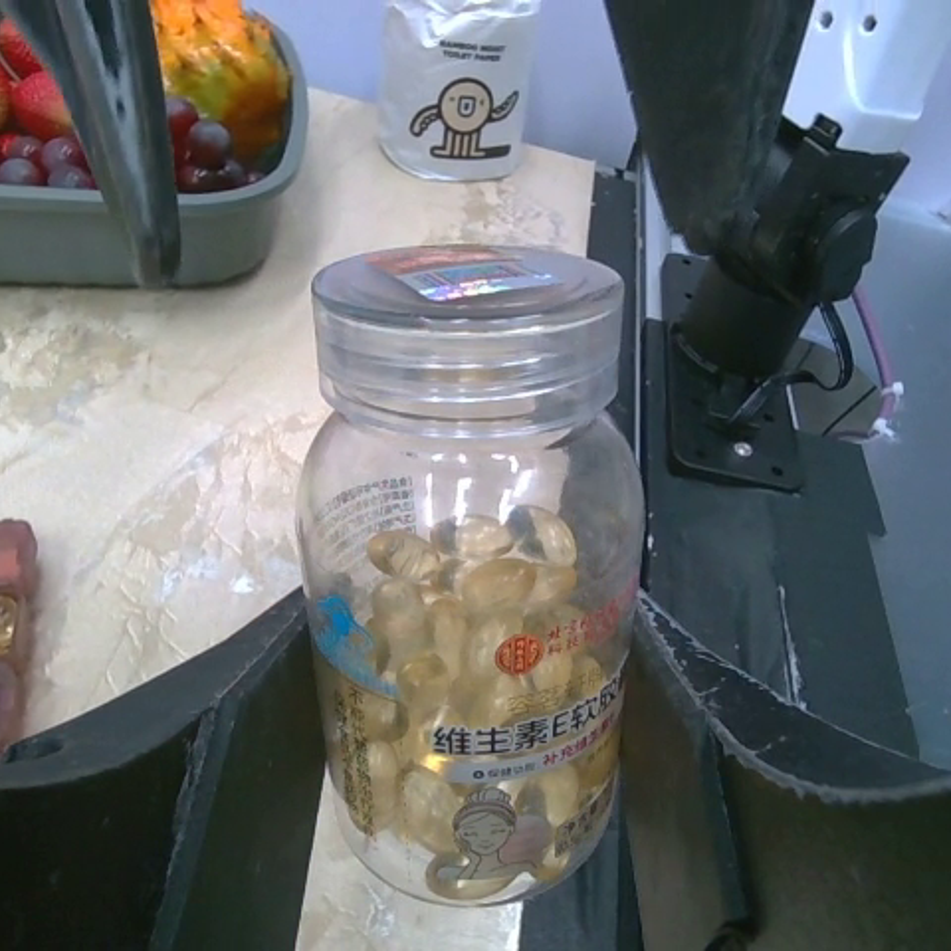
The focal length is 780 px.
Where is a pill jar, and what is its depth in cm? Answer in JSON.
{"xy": [470, 526], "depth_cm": 9.5}
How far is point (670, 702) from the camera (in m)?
0.095
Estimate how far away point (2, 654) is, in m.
0.246
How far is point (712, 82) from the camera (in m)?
0.112
